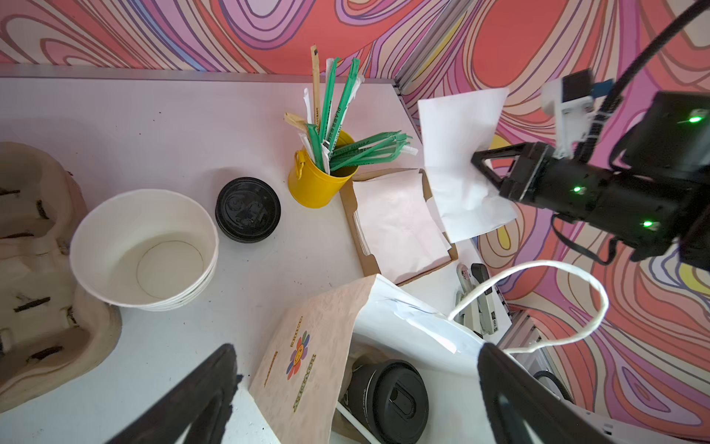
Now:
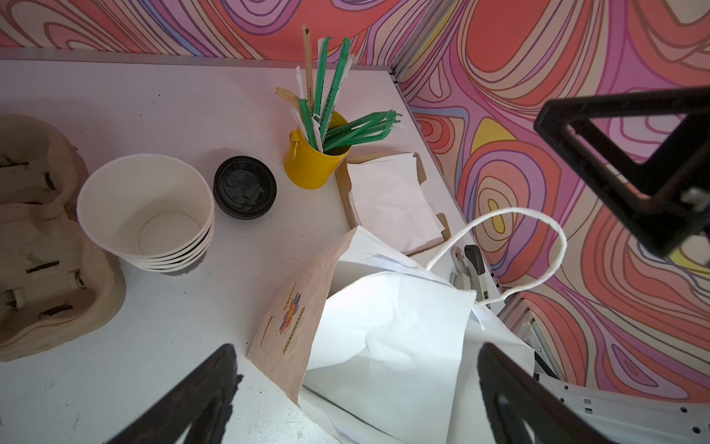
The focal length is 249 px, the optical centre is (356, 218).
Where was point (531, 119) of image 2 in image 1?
[539, 136]
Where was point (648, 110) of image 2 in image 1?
moved
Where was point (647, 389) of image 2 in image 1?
[659, 414]
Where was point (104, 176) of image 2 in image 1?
[100, 215]
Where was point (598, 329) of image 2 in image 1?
[608, 350]
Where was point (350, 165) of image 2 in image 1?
[355, 184]
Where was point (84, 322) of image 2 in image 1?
[76, 369]
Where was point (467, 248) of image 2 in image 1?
[474, 266]
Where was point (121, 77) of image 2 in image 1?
[120, 94]
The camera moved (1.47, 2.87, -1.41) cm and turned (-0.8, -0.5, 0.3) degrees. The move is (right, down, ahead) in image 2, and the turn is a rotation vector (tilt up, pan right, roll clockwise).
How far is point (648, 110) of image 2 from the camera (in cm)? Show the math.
In image 1: it moved, so can't triangulate
Depth ≈ 11.2 cm
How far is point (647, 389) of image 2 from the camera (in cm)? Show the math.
In image 1: (659, 414)
Lens distortion: small, but non-square pixels can throw off triangulation
Depth ≈ 53.4 cm
